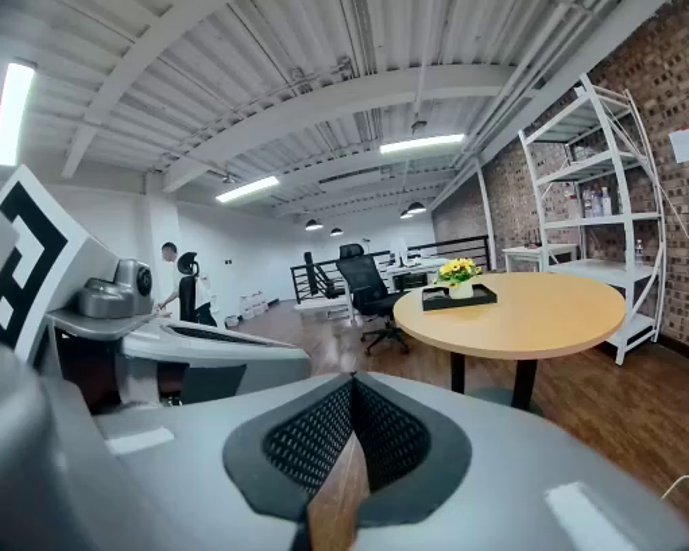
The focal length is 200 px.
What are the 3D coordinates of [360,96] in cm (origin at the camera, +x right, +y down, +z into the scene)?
(14.7, -193.5, 177.7)

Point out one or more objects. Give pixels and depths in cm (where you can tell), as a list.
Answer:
- tray [482, 294]
- flower [461, 271]: 78.1 cm

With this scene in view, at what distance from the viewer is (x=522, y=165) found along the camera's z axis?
85.42 inches

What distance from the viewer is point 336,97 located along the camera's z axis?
1831 mm

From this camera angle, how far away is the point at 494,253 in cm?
352.7

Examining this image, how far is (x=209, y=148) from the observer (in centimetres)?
224.7

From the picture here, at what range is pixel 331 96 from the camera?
6.022 ft

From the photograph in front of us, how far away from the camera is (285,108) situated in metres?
1.964

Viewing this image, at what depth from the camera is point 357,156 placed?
3.664m

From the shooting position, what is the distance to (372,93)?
1.745m
